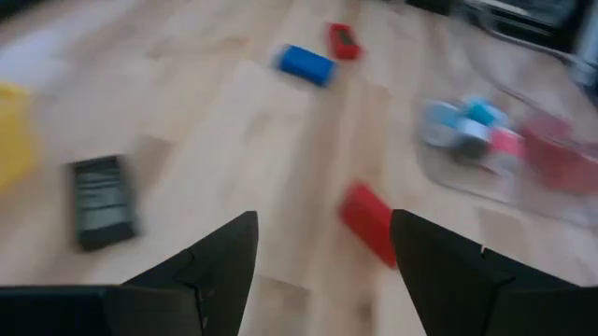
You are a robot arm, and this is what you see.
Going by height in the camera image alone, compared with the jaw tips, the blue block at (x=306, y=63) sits higher.
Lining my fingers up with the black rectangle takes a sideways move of 14.2 cm left.
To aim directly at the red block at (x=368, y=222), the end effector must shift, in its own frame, down.
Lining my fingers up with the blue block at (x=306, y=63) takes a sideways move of 0.6 cm left.
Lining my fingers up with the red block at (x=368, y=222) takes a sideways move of 3.7 cm right.
